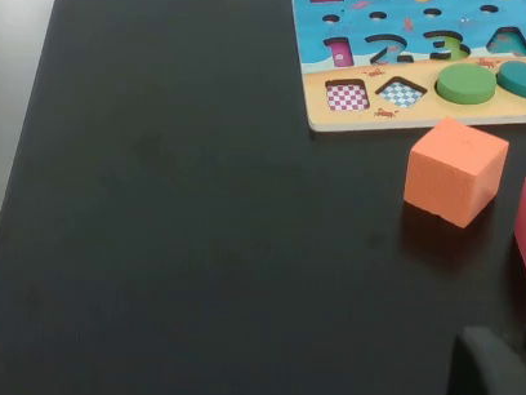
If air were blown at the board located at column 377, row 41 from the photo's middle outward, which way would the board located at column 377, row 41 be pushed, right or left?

Right.

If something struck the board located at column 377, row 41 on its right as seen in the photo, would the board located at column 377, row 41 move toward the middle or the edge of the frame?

The middle.

